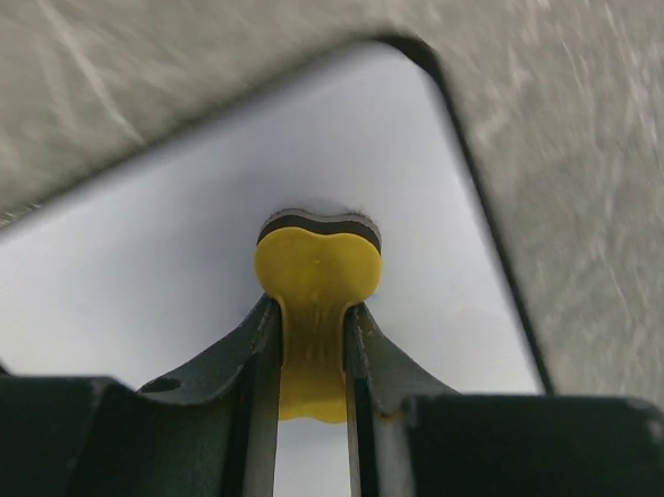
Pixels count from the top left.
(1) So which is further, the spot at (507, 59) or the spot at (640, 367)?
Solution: the spot at (640, 367)
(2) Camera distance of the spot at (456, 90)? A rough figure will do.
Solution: 13 in
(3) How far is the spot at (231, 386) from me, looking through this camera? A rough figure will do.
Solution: 3 in
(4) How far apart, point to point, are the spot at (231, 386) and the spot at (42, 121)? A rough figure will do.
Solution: 8 in
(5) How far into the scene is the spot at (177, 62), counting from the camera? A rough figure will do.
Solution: 9 in
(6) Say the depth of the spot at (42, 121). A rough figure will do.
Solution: 8 in
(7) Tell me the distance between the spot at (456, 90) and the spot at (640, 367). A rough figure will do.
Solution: 16 in
